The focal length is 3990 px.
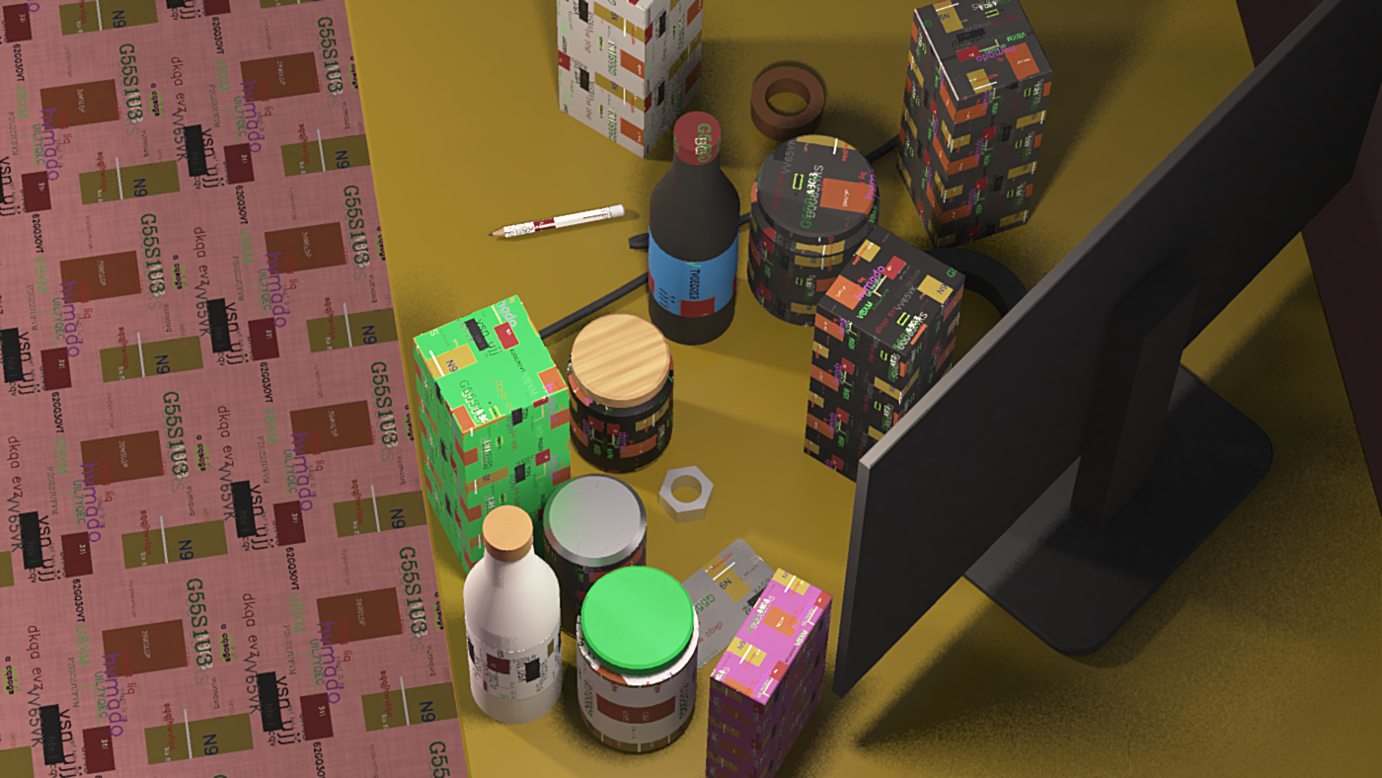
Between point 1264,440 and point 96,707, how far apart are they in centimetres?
132.3

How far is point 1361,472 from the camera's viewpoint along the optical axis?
2697mm

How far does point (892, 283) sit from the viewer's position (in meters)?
2.523

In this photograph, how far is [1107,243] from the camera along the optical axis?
91.47 inches

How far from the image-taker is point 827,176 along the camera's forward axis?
8.713 feet

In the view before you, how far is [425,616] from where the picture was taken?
3655 mm

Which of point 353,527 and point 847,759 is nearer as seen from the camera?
point 847,759

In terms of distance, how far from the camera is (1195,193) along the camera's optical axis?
240.8 centimetres

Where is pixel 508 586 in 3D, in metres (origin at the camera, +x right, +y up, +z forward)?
(-0.112, -0.122, 2.448)

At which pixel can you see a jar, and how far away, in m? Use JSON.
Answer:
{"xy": [620, 393], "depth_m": 2.595}

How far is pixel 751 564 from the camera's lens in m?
2.657

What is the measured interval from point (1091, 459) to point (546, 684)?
0.383 meters

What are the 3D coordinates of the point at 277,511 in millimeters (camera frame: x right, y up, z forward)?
(-384, -114, 3702)

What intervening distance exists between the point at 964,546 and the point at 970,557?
0.104 ft

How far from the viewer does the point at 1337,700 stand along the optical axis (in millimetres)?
2618

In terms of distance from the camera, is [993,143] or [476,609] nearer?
[476,609]

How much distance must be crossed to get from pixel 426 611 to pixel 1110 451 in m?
1.218
